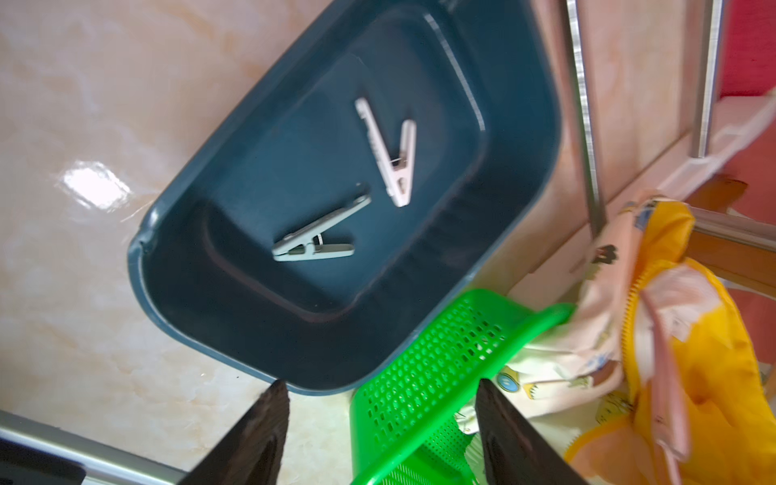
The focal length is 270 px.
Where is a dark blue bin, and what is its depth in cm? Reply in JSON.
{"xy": [177, 301], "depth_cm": 14.4}
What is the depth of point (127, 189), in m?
0.158
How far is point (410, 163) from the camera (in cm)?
20.3
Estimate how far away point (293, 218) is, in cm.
20.0
